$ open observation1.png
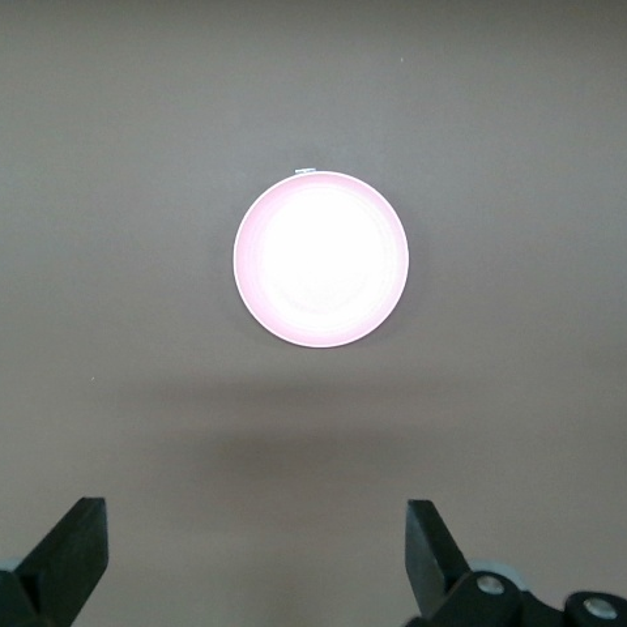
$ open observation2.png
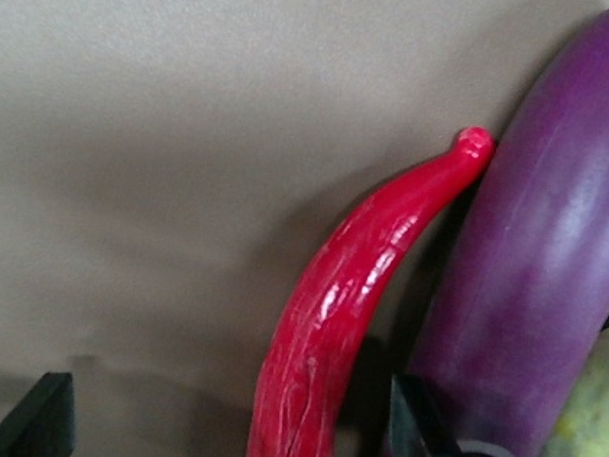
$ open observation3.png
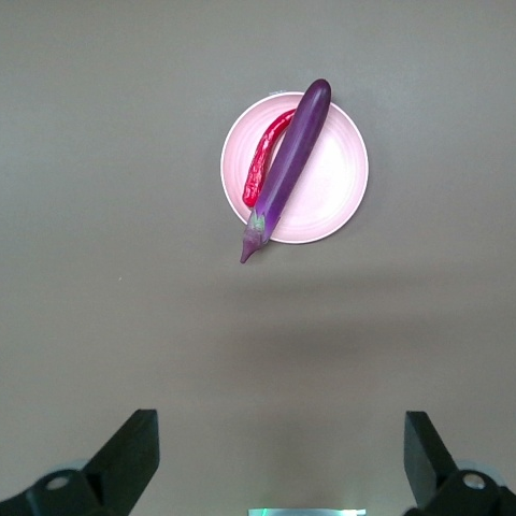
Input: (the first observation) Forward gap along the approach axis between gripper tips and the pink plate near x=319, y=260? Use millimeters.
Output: 438 mm
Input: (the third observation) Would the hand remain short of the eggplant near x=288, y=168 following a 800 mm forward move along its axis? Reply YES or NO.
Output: NO
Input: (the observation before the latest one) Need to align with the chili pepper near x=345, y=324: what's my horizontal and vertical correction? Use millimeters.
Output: 30 mm right / 26 mm up
